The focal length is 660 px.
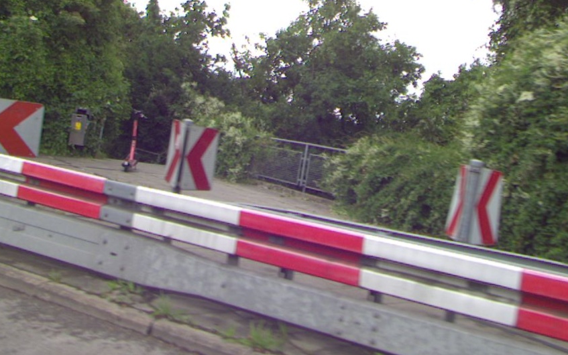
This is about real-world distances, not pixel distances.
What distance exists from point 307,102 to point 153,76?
6.28m

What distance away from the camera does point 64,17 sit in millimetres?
15220

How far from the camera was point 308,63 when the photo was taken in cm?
2640

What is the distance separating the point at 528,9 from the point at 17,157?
24584 mm

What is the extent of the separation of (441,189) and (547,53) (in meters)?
2.84

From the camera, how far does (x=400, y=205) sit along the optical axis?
11243mm

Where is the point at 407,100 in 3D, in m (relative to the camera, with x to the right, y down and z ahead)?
(6.13, -3.73, 32.89)

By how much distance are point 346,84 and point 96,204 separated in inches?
800

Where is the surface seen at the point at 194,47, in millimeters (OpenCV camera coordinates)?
(-2889, -4044, 21046)

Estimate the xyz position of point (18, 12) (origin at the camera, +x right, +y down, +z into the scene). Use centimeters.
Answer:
(-600, -359, 1457)

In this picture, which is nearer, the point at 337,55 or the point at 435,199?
the point at 435,199

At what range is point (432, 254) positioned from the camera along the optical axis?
27.8 ft

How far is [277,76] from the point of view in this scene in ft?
85.6

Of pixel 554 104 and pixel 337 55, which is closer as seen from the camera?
pixel 554 104

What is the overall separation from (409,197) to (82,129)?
8061mm

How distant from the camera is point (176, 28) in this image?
2137 centimetres

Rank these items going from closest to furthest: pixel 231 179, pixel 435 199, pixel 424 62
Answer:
pixel 435 199, pixel 231 179, pixel 424 62

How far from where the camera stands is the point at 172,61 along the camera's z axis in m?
19.8

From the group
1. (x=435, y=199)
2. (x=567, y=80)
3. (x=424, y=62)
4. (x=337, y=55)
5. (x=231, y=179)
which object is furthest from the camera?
(x=424, y=62)

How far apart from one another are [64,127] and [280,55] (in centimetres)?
1244

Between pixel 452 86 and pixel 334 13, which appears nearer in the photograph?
pixel 334 13

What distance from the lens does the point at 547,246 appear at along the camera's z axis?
8.52 metres

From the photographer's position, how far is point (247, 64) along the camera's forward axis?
97.8 feet
